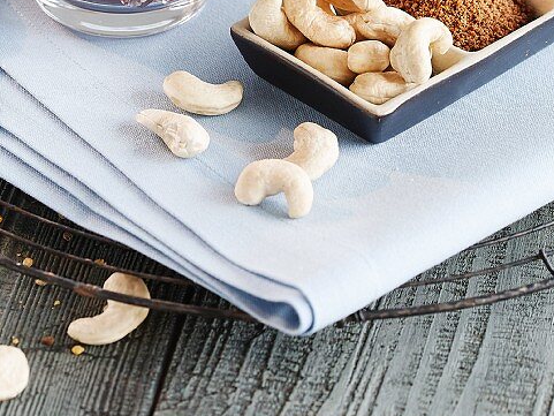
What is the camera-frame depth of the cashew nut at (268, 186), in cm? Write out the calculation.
Edge pixels: (234, 189), (313, 189)
True size across the line of sight ≈ 2.4 cm
Size in pixels = 313 - 234 = 79 px
Focal length ≈ 2780 px
Depth = focal length × true size / size in pixels = 2780 × 2.4 / 79 = 84.5 cm
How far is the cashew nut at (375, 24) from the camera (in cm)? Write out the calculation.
Edge pixels: (345, 15), (405, 29)
True size across the line of sight ≈ 1.9 cm
Size in pixels = √((405 - 345)² + (29 - 15)²) = 62 px
Depth = focal length × true size / size in pixels = 2780 × 1.9 / 62 = 85.2 cm
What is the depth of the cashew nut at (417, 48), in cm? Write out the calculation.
Edge pixels: (444, 25), (403, 80)
True size across the line of sight ≈ 2.1 cm
Size in pixels = √((444 - 403)² + (80 - 25)²) = 69 px
Depth = focal length × true size / size in pixels = 2780 × 2.1 / 69 = 84.6 cm
